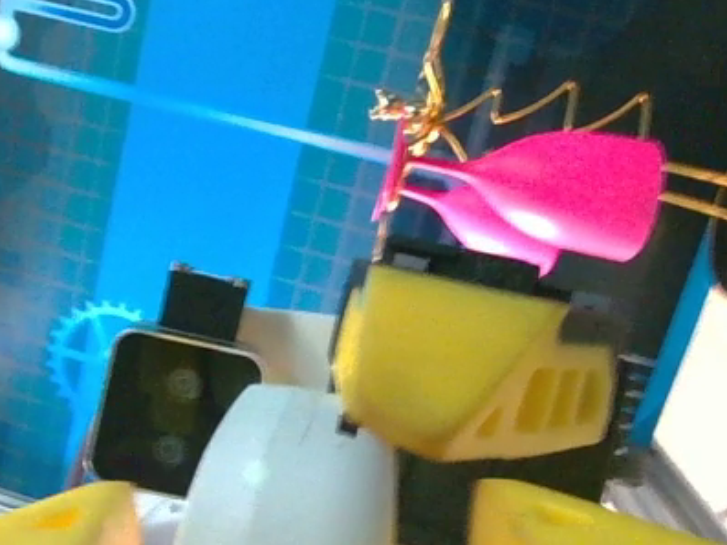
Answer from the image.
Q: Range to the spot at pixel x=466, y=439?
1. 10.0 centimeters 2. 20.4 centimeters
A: 1. 10.0 centimeters
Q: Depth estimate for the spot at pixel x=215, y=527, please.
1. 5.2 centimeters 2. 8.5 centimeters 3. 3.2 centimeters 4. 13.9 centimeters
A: 2. 8.5 centimeters
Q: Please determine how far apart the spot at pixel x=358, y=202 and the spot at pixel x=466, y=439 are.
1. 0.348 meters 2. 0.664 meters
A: 2. 0.664 meters
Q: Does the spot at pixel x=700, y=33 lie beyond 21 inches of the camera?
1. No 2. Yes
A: 2. Yes
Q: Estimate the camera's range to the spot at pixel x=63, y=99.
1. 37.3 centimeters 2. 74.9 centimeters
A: 2. 74.9 centimeters
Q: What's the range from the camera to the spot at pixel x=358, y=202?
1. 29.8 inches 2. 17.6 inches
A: 1. 29.8 inches
